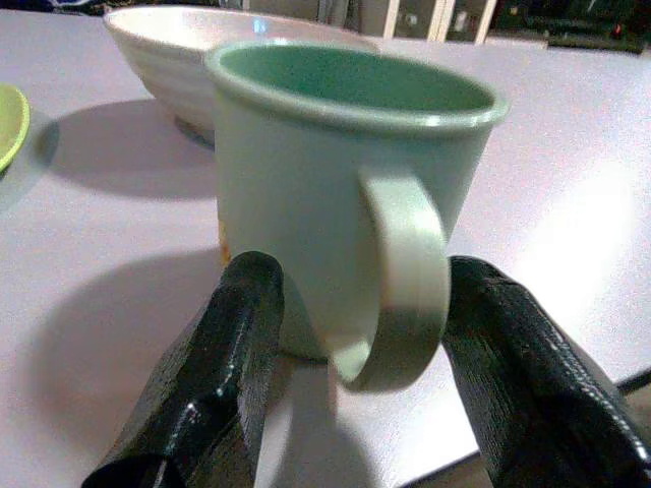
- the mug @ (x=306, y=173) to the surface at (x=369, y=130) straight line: 1.7 centimetres
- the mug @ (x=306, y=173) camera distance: 9.2 centimetres
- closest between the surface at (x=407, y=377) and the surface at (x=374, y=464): the surface at (x=407, y=377)
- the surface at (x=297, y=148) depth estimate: 9.2 centimetres
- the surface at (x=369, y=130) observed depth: 8.6 centimetres
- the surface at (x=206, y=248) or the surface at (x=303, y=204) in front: the surface at (x=303, y=204)
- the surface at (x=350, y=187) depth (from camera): 8.8 centimetres
